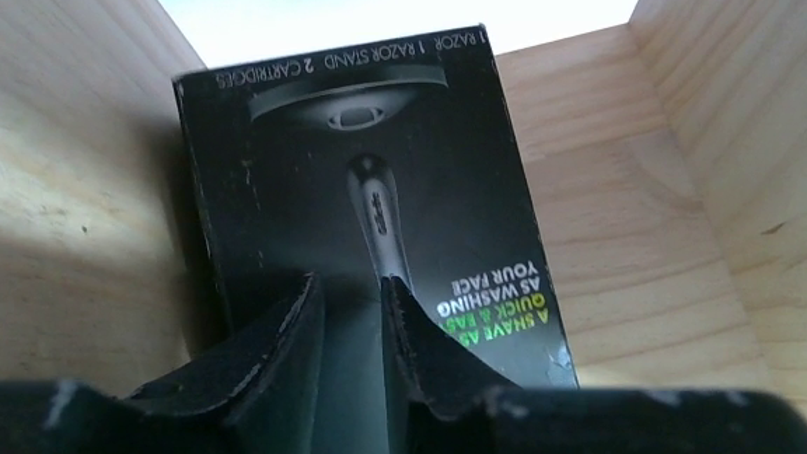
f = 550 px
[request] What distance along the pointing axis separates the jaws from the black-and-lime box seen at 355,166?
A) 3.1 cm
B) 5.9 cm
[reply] A
